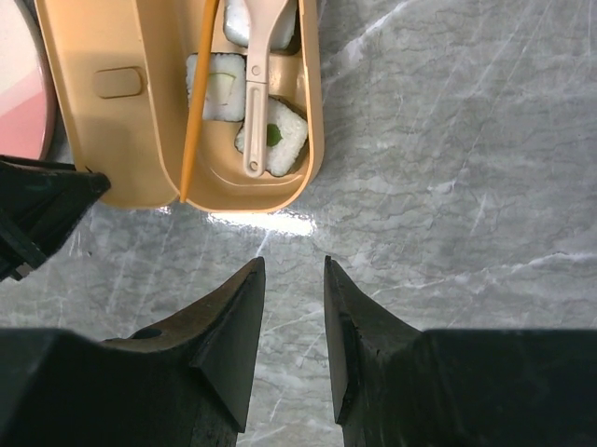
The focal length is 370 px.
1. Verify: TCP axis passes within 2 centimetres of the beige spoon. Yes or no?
no
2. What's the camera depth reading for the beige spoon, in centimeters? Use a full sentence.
The camera depth at the beige spoon is 20.4 centimetres.
